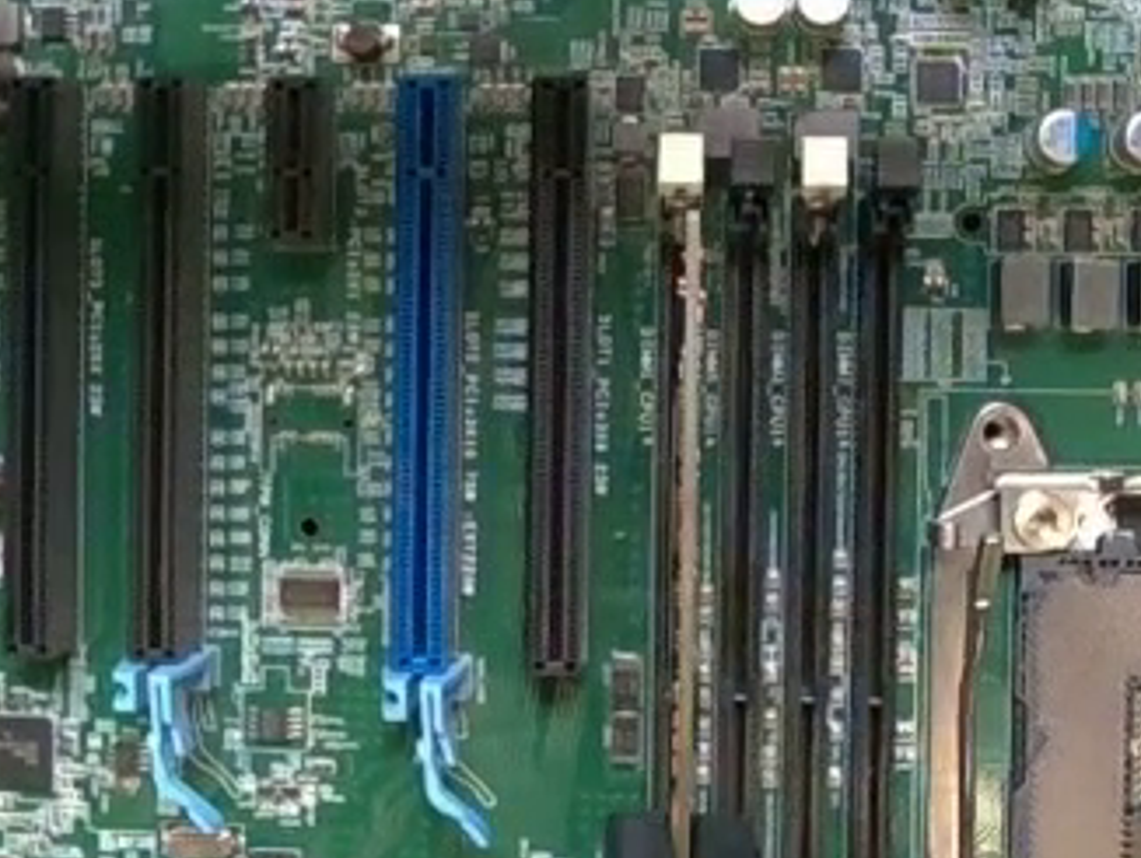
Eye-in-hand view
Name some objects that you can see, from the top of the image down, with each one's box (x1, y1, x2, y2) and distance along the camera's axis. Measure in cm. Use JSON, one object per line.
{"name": "blue expansion slot", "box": [382, 74, 490, 847], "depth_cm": 20.6}
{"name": "black expansion slot", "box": [525, 74, 595, 683], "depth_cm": 20.9}
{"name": "black memory slot", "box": [4, 77, 84, 658], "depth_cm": 21.6}
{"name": "black memory slot", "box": [130, 81, 210, 658], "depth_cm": 20.9}

